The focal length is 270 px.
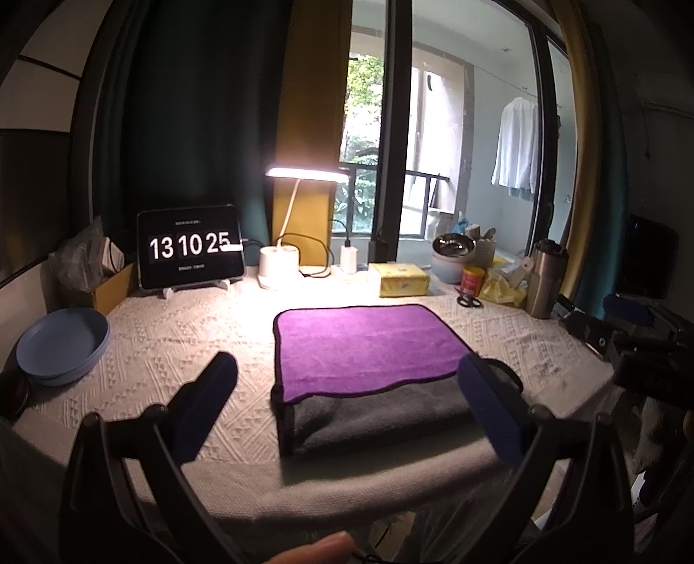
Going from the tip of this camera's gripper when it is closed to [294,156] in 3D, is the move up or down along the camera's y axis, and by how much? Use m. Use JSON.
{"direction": "up", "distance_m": 0.305}

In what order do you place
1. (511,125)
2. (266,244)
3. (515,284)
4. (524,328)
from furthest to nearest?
(511,125) → (266,244) → (515,284) → (524,328)

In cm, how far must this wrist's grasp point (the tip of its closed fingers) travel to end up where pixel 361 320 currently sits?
33.0

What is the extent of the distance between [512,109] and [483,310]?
1.98 m

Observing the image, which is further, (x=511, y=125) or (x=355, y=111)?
(x=355, y=111)

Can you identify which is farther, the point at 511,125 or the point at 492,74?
the point at 492,74

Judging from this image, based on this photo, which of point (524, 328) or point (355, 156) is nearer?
point (524, 328)

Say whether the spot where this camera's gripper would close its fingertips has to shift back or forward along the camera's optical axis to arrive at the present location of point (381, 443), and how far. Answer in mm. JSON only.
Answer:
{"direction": "forward", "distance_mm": 88}

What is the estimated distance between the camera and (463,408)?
245mm

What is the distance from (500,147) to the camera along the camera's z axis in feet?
5.48

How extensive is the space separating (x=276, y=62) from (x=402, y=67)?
42.5 cm

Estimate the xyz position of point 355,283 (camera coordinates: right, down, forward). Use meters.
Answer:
(0.025, 0.005, 0.633)

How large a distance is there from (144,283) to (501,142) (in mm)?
2344

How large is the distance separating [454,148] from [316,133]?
2227 mm

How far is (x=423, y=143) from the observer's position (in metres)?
2.56

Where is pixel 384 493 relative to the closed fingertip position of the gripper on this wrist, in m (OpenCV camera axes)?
(0.033, 0.146, 0.041)

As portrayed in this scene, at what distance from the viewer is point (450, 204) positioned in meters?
2.36

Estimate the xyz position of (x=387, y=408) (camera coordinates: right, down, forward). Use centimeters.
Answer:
(4.5, 13.4, 25.5)

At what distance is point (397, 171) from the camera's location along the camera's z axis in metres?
0.74

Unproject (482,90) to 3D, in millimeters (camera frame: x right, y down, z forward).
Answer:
(1349, -1879, 1851)

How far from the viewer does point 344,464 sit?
0.663 ft

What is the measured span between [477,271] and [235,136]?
63.9 centimetres

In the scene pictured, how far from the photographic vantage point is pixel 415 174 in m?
2.31

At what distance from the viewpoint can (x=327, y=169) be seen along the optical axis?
1.451 ft

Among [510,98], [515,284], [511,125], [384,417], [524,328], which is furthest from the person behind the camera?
[510,98]

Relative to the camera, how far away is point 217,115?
456mm

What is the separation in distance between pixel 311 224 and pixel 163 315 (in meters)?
0.38
